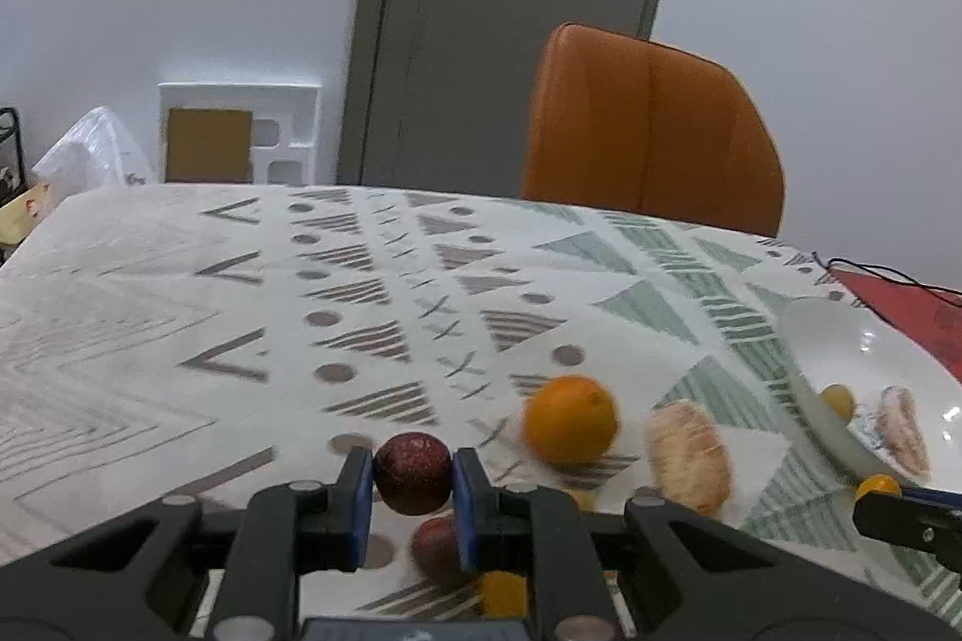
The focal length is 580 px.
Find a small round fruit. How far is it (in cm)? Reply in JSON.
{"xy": [415, 463], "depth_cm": 13.7}
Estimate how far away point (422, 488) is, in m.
0.135
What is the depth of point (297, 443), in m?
0.227
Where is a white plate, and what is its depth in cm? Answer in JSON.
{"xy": [837, 343], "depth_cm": 34.4}
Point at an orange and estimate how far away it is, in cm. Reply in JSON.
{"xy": [571, 414], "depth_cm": 23.2}
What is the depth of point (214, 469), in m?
0.209
